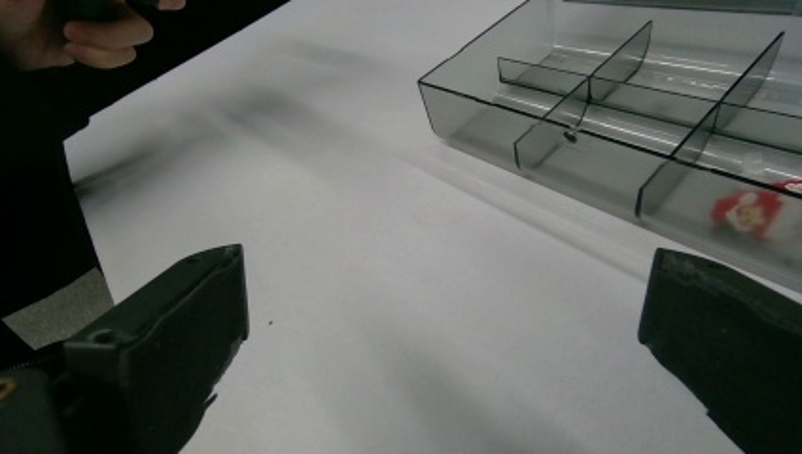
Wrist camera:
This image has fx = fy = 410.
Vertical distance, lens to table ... 155 mm
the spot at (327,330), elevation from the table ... 0 mm
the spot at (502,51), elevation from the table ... 24 mm
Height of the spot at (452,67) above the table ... 38 mm
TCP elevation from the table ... 67 mm
